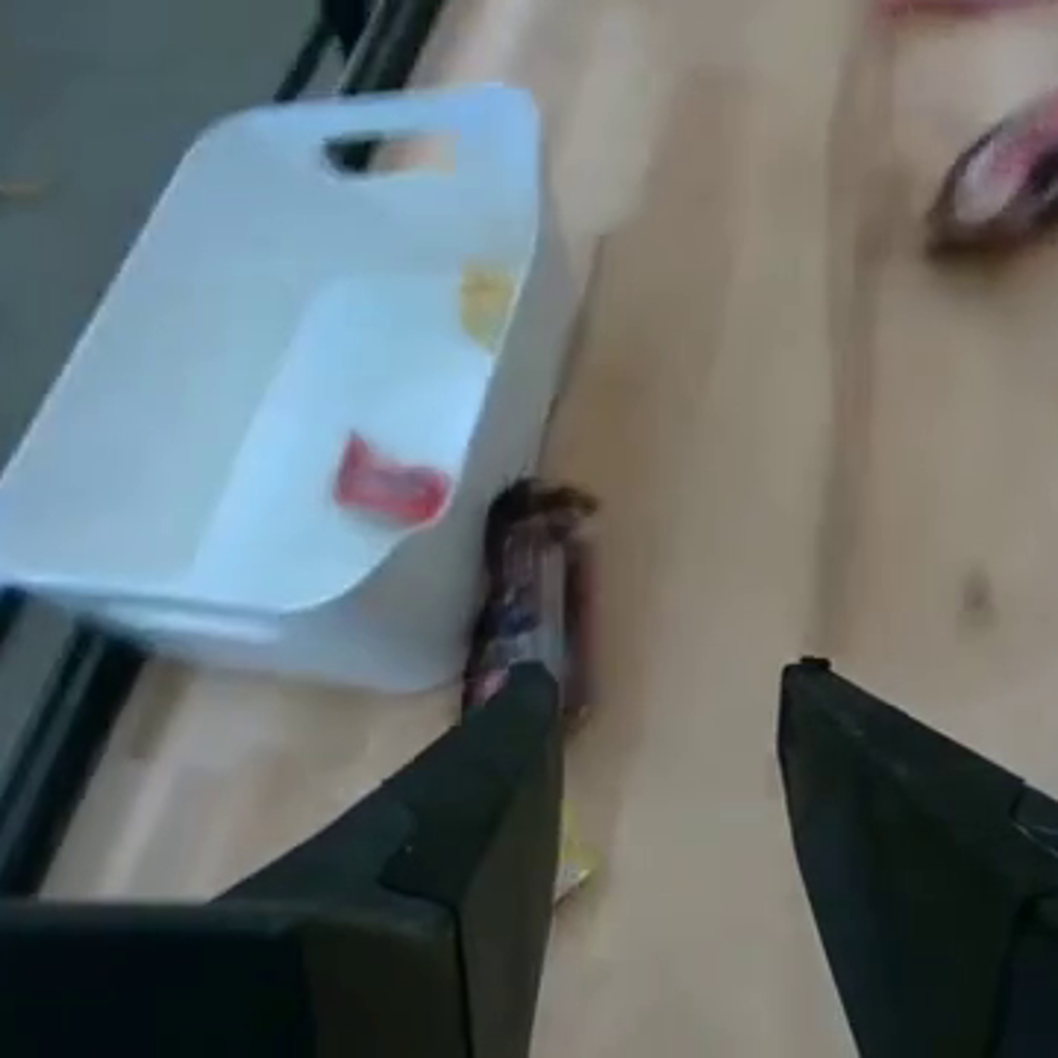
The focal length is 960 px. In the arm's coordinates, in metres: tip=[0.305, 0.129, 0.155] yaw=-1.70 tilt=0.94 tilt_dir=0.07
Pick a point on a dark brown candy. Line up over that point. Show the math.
Dark brown candy: at (1038, 163)
Spot straight below the gripper: (797, 942)
Offset right in the picture ≈ 0.109 m
Offset up in the picture ≈ 0.230 m
Picture right, in the arm's axes = (cos(yaw), sin(yaw)) = (cos(-1.70), sin(-1.70)) = (-0.129, -0.992)
Picture up, in the arm's axes = (-sin(yaw), cos(yaw)) = (0.992, -0.129)
Move = offset right × picture right + offset up × picture up = 0.109 × (-0.129, -0.992) + 0.230 × (0.992, -0.129) = (0.214, -0.138) m
Target = tip + move = (0.305, 0.129) + (0.214, -0.138) = (0.519, -0.009) m
Distance to move = √(0.214² + (-0.138)²) = 0.255 m
Lined up before the move (within 0.02 m)? 0.255 ≥ 0.02, so no
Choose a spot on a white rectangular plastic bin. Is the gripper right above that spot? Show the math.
White rectangular plastic bin: at (274, 339)
Spot straight below the gripper: (797, 942)
Offset right in the picture ≈ -0.179 m
Offset up in the picture ≈ 0.233 m
Picture right, in the arm's axes = (cos(yaw), sin(yaw)) = (cos(-1.70), sin(-1.70)) = (-0.129, -0.992)
Picture up, in the arm's axes = (-sin(yaw), cos(yaw)) = (0.992, -0.129)
Move = offset right × picture right + offset up × picture up = -0.179 × (-0.129, -0.992) + 0.233 × (0.992, -0.129) = (0.254, 0.148) m
Target = tip + move = (0.305, 0.129) + (0.254, 0.148) = (0.559, 0.277) m
Distance to move = √(0.254² + 0.148²) = 0.294 m
Lined up (within 0.02 m)? 0.294 ≥ 0.02, so no
